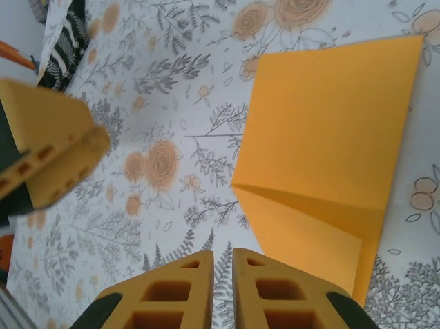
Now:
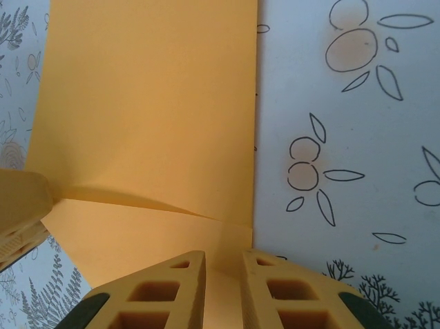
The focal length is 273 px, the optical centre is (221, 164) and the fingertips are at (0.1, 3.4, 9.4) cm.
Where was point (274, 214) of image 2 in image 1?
[397, 222]
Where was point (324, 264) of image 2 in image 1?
[429, 259]
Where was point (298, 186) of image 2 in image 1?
[417, 206]
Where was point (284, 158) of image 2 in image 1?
[409, 188]
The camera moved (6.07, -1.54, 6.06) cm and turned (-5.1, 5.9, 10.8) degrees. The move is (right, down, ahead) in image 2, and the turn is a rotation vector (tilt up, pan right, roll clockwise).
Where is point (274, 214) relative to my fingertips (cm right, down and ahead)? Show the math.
Match in image 1: (397, 222)
Lens distortion: small
With the camera's turn undone = (397, 222) rotated by (5.1, -5.9, -10.8) degrees = (363, 166)
Parallax in x = 363 - 274 = 89 px
Pixels from centre = 363 - 221 = 142 px
Depth = (focal length * move right - pixels from centre * move ahead) / parallax = (273 * 6.07 - 142 * 6.06) / 89 = (1657.11 - 860.52) / 89 = 796.59 / 89 = 9.0 cm
Right of the camera = (x - centre x) * depth / focal length = (274 - 221) * 9.0 / 273 = 1.7 cm
Down from the camera = (y - centre y) * depth / focal length = (214 - 164) * 9.0 / 273 = 1.6 cm
From the fingertips = (right, down, depth) - fingertips = (1.7, 1.6, 9.0) - (0.1, 3.4, 9.4) = (1.6, -1.8, -0.4) cm
Would the fingertips close on that exact spot? maybe
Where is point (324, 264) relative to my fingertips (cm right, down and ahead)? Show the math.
Match in image 1: (429, 259)
Lens distortion: small
With the camera's turn undone = (429, 259) rotated by (5.1, -5.9, -10.8) degrees = (395, 193)
Parallax in x = 395 - 324 = 71 px
Pixels from centre = 395 - 221 = 174 px
Depth = (focal length * move right - pixels from centre * move ahead) / parallax = (273 * 6.07 - 174 * 6.06) / 71 = (1657.11 - 1054.44) / 71 = 602.67 / 71 = 8.5 cm
Right of the camera = (x - centre x) * depth / focal length = (324 - 221) * 8.5 / 273 = 3.2 cm
Down from the camera = (y - centre y) * depth / focal length = (264 - 164) * 8.5 / 273 = 3.1 cm
From the fingertips = (right, down, depth) - fingertips = (3.2, 3.1, 8.5) - (0.1, 3.4, 9.4) = (3.1, -0.3, -0.9) cm
Would the fingertips close on that exact spot? maybe
